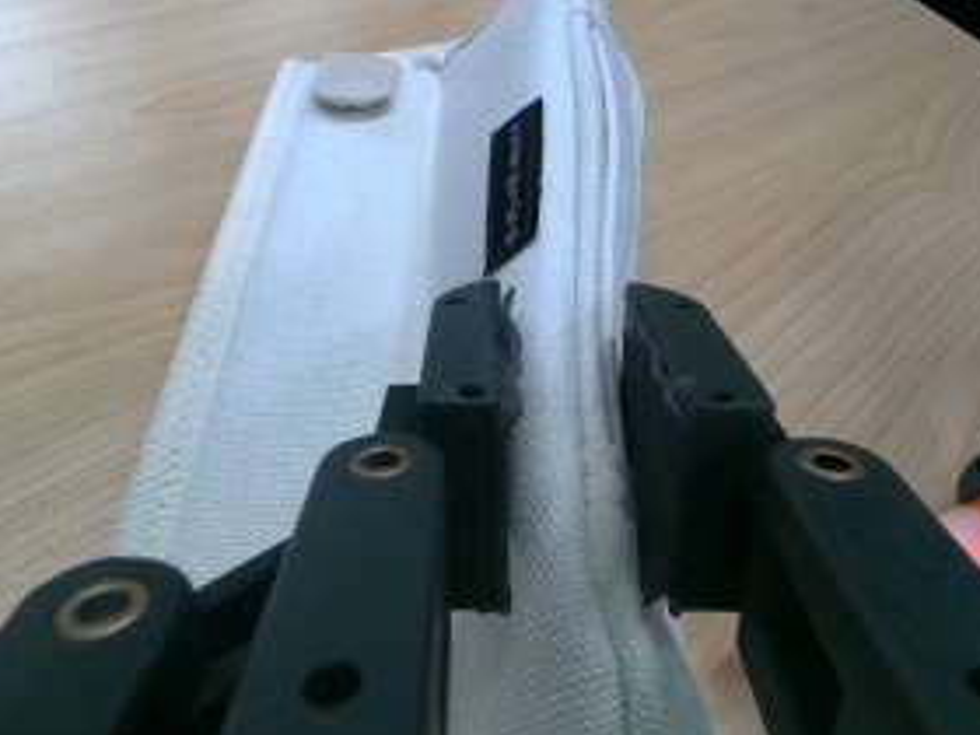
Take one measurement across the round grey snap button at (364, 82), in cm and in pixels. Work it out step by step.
Real span ≈ 2.5 cm
Opposite edges: (316, 82), (397, 82)
Span in pixels = 397 - 316 = 81 px
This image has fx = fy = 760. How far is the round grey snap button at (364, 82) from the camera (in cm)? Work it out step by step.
Depth = focal length · real span / span in pixels = 760 · 2.5 / 81 = 23.5 cm
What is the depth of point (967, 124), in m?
0.401
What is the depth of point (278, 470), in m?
0.174
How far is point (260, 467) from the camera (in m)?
0.175
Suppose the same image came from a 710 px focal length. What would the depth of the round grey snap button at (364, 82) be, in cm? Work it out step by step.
Depth = focal length · real span / span in pixels = 710 · 2.5 / 81 = 21.9 cm
